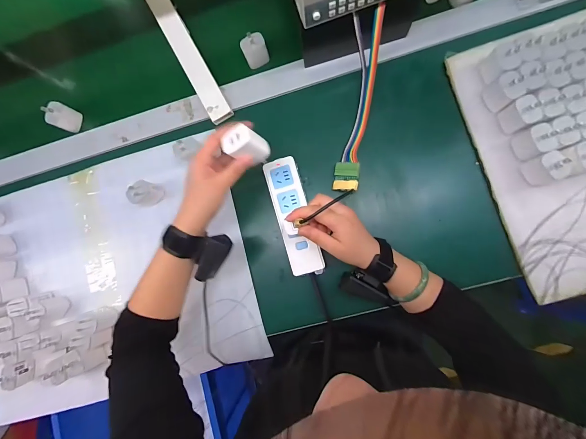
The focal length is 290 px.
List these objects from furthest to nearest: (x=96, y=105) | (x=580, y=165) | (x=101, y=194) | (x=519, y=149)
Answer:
(x=96, y=105) > (x=101, y=194) > (x=519, y=149) > (x=580, y=165)

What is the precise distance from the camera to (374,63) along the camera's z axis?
1.431ft

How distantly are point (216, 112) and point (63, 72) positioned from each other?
27.21 inches

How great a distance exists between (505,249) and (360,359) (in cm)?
30.2

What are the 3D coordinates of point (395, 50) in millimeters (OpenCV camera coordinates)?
(179, -294, 501)

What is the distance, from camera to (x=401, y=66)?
0.50 m

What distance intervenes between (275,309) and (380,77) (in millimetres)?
436

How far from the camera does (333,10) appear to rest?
37.1 centimetres

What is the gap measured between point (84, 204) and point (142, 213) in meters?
0.12

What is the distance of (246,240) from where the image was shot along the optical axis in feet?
1.65

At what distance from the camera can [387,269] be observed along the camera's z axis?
40.1 cm

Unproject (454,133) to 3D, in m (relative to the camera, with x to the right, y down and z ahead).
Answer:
(0.264, -0.141, 0.469)

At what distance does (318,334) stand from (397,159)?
35.2 centimetres

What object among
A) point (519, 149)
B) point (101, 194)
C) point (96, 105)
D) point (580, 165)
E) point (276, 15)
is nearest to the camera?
point (580, 165)

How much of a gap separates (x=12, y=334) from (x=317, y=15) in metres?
0.69

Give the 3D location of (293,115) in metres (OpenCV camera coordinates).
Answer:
(0.001, -0.172, 0.477)

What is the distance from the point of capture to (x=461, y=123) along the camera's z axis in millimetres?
468

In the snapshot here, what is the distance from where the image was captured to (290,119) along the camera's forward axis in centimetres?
47.9

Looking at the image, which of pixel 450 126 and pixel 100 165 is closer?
pixel 450 126

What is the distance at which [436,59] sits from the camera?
482mm

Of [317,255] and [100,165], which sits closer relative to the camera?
[317,255]

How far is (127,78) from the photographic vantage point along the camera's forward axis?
0.99 metres

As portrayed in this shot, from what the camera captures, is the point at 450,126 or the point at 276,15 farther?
the point at 276,15
